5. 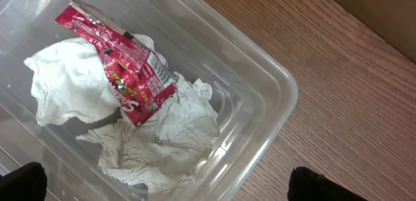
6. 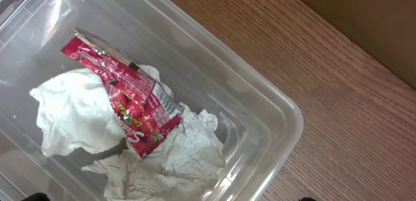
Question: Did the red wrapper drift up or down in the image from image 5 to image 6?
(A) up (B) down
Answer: B

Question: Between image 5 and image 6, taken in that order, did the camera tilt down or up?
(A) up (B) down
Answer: A

